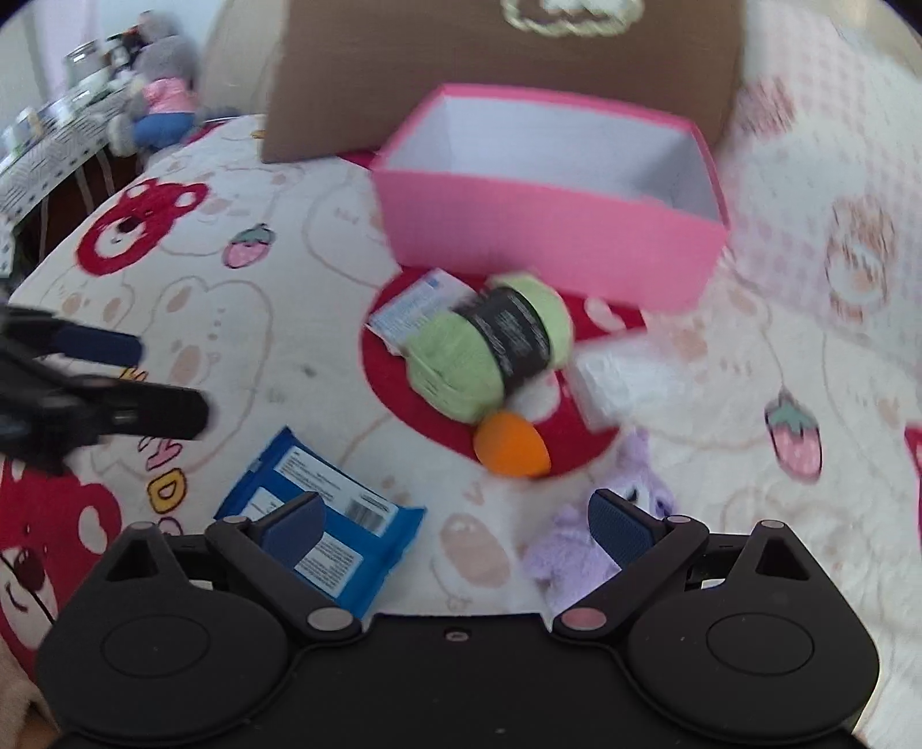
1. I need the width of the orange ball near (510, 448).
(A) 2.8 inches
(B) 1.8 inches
B
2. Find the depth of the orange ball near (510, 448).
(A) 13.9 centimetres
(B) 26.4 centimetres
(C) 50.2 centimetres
B
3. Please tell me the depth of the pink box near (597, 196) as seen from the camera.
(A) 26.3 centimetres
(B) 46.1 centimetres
A
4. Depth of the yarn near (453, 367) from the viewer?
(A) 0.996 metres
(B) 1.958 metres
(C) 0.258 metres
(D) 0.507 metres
C
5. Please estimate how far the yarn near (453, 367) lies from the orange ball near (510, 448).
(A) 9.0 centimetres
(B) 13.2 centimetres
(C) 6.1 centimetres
C
